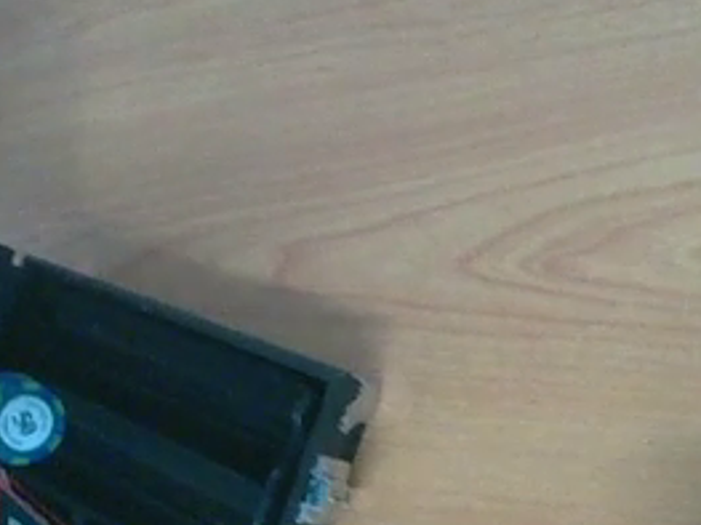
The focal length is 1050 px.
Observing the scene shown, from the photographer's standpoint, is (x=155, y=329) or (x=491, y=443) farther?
(x=155, y=329)

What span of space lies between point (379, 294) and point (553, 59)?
0.118 metres

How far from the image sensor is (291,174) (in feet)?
1.578

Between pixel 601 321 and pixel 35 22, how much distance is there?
39.5cm

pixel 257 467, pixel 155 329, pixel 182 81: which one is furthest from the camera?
pixel 182 81

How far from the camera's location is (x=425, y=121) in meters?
0.450

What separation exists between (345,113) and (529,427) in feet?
0.553

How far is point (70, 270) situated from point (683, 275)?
312 mm

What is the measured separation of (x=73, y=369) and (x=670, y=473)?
0.285m

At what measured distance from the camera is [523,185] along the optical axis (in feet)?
1.370

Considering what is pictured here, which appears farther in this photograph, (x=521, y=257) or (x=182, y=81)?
(x=182, y=81)

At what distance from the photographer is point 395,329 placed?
0.430 metres

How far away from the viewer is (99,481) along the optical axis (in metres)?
0.480

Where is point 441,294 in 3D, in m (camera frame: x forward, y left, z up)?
(0.424, -0.036, -0.013)

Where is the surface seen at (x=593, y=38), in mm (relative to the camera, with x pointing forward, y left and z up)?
(419, -95, 88)

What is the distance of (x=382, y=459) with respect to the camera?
1.365 feet

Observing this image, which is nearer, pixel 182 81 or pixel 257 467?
pixel 257 467

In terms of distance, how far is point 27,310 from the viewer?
20.23 inches

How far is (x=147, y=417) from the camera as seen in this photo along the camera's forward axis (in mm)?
473

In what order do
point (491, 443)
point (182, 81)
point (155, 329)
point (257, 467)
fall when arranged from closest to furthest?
point (491, 443) < point (257, 467) < point (155, 329) < point (182, 81)

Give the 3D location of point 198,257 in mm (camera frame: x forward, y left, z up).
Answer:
(497, 73, 2)

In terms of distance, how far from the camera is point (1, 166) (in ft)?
1.952

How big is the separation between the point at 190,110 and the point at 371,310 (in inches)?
6.23
